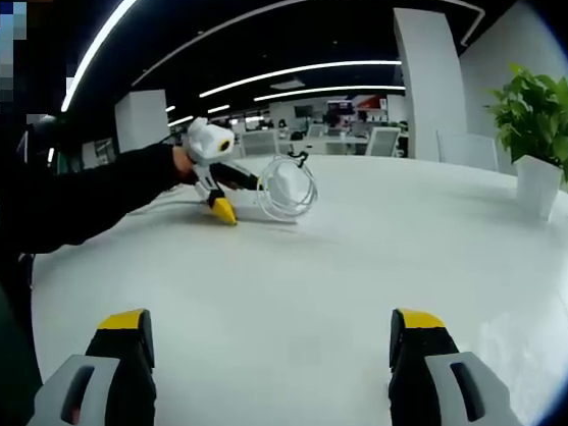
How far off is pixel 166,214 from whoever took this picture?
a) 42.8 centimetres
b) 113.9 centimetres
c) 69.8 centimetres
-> a)
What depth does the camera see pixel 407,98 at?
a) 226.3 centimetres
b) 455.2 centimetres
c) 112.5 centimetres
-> a)
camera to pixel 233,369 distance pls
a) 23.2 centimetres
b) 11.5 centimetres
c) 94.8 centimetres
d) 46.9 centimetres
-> b)
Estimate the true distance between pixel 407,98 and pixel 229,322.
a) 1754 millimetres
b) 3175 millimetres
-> b)
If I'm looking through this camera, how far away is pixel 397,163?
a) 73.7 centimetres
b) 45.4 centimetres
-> a)
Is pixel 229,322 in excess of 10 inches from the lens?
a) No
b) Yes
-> a)
